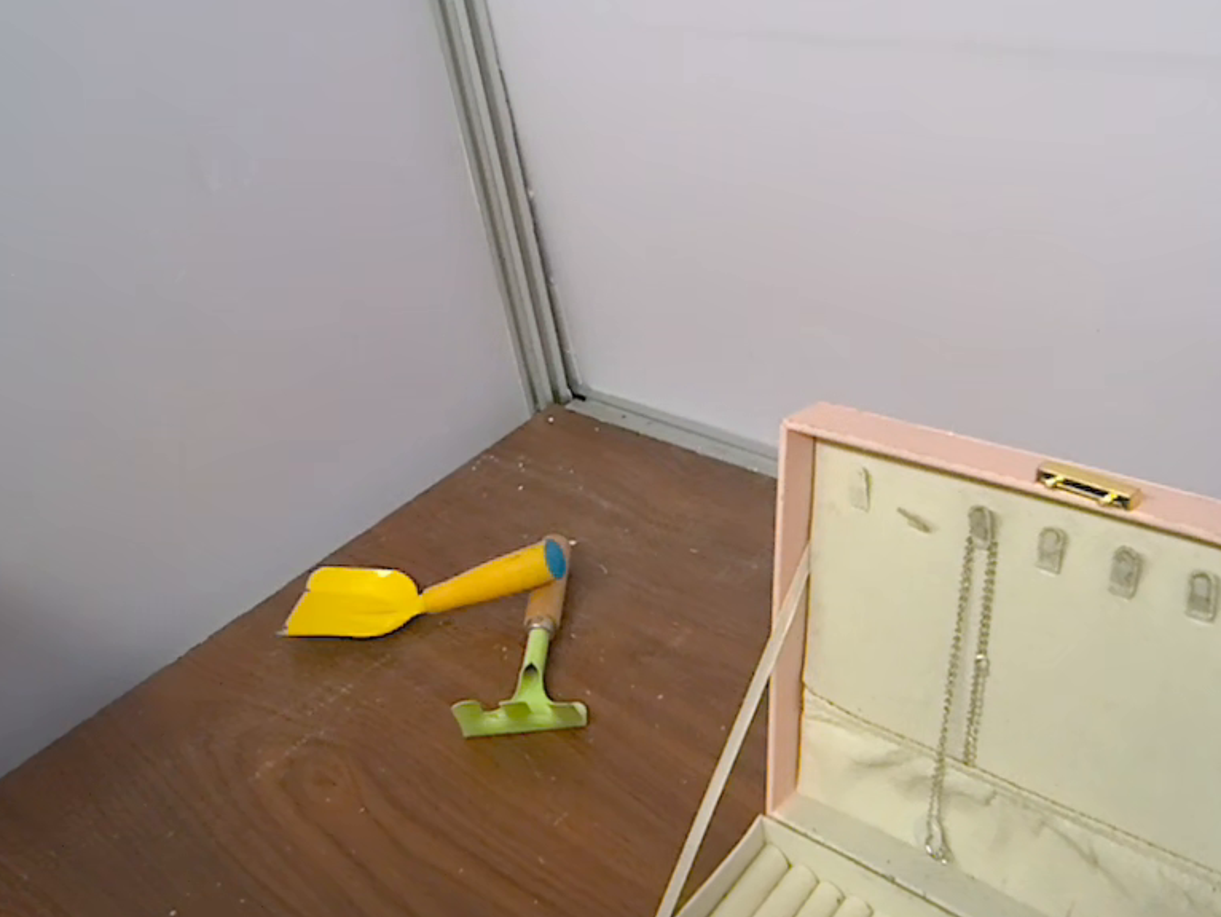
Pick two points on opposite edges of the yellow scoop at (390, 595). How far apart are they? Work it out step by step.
True size ≈ 19.9 cm
Edge pixels: (294, 609), (564, 572)
Size in the image = √((564 − 294)² + (609 − 572)²) = 273 px
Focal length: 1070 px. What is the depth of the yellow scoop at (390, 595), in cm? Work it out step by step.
Distance from the camera = focal length × true size ÷ size in the image = 1070 × 19.9 ÷ 273 = 78.0 cm
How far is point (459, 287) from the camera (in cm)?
87.2
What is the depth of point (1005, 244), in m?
0.62
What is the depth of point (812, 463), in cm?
41.0
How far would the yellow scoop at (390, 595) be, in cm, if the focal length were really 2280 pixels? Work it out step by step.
Distance from the camera = focal length × true size ÷ size in the image = 2280 × 19.9 ÷ 273 = 166.2 cm
